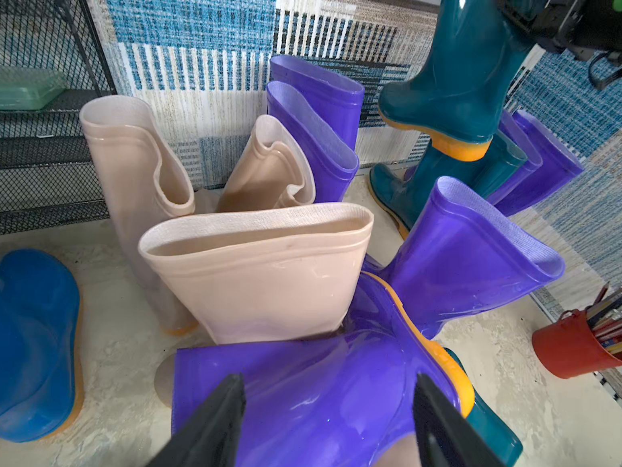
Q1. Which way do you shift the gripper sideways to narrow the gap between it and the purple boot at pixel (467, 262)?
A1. right

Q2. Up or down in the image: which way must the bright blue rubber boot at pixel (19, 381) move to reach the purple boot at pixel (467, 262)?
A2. up

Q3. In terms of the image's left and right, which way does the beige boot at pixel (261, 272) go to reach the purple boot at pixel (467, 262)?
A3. right

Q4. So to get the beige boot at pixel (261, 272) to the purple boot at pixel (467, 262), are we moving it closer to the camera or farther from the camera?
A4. farther

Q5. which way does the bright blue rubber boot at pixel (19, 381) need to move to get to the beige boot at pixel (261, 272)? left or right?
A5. right

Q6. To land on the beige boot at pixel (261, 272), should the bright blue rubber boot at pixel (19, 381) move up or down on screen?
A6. up

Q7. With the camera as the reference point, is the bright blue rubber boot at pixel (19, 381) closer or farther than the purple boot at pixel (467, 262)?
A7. closer

